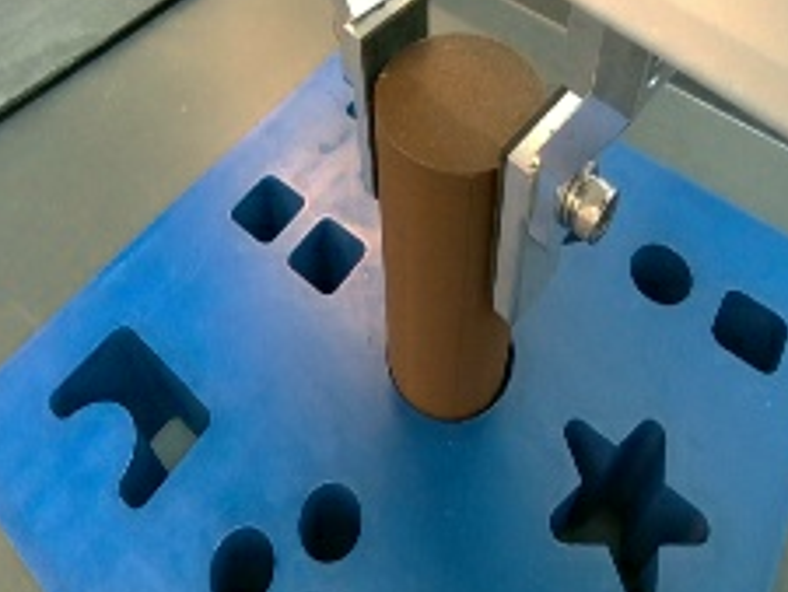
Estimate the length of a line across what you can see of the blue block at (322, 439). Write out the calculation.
Physical span ≈ 24.6 cm
Opposite edges: (17, 356), (774, 563)
Apparent span = √((774 − 17)² + (563 − 356)²) = 785 px
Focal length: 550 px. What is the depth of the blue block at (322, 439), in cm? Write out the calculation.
Distance = focal length × physical span / apparent span = 550 × 24.6 / 785 = 17.2 cm
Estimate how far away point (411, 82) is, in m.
0.127
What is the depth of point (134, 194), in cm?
29.5
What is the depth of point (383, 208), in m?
0.136
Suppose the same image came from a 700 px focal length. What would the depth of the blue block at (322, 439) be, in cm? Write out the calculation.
Distance = focal length × physical span / apparent span = 700 × 24.6 / 785 = 21.9 cm
